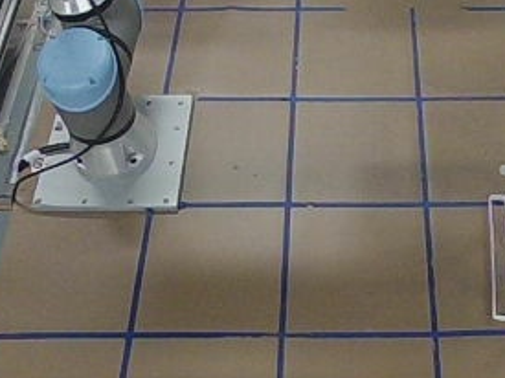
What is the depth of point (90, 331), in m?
1.06
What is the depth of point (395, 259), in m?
1.12
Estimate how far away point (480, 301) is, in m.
1.09
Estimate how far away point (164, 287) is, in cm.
110.8
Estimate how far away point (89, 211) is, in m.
1.17
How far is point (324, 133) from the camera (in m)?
1.26
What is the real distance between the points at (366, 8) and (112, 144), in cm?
61.0
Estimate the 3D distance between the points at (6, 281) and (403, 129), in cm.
73.1
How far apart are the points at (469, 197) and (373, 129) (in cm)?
22.4
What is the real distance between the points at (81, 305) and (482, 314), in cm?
64.0
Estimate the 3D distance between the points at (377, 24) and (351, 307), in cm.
63.7
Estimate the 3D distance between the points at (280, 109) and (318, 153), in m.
0.13
